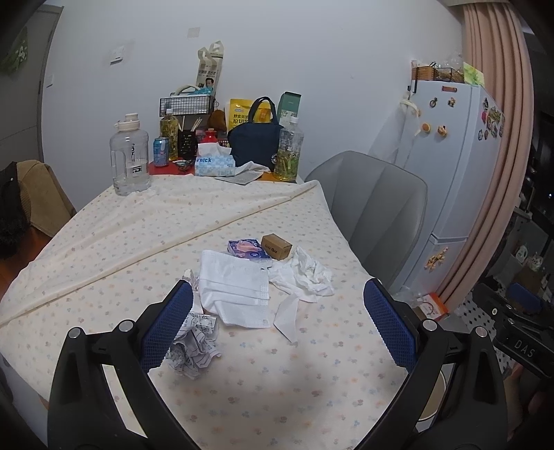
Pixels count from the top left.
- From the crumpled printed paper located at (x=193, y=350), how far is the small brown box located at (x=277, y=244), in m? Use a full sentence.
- The distance of the crumpled printed paper located at (x=193, y=350) from the small brown box located at (x=277, y=244) is about 0.225 m.
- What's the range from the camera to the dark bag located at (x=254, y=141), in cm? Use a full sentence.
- Seen from the camera, the dark bag located at (x=254, y=141) lies at a depth of 75.7 cm.
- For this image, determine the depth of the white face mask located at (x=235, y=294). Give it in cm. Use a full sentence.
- Seen from the camera, the white face mask located at (x=235, y=294) lies at a depth of 24.9 cm.
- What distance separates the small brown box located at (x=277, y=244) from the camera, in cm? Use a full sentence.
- Relative to the camera, the small brown box located at (x=277, y=244) sits at a depth of 36.4 cm.
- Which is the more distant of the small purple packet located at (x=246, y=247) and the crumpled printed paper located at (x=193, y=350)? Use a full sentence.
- In terms of distance to the camera, between the small purple packet located at (x=246, y=247) and the crumpled printed paper located at (x=193, y=350) the larger belongs to the small purple packet.
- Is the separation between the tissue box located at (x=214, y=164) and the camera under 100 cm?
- Yes
